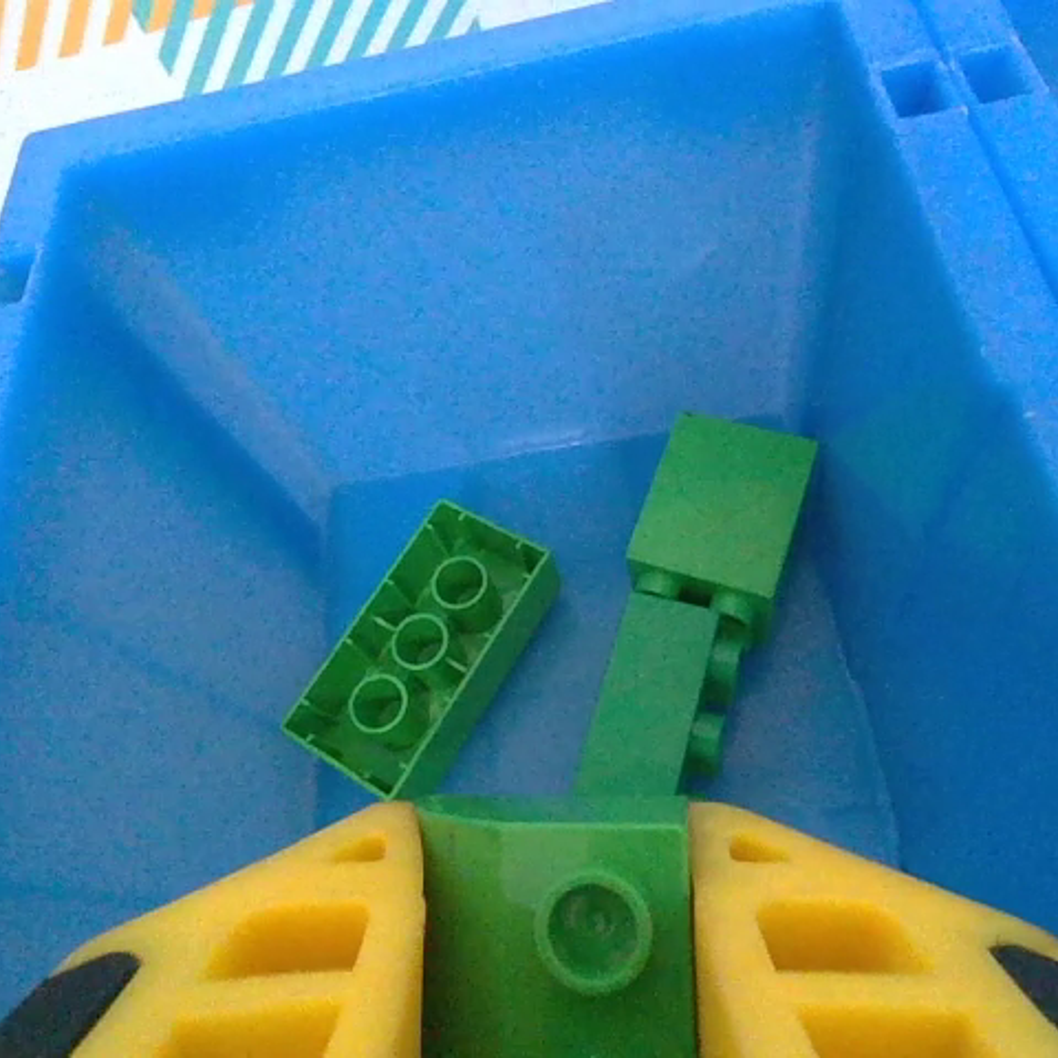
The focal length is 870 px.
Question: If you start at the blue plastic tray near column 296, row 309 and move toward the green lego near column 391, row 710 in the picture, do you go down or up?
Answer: Down

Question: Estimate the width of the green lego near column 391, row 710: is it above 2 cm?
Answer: Yes

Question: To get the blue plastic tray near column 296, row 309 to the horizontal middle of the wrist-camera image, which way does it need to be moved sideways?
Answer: Right

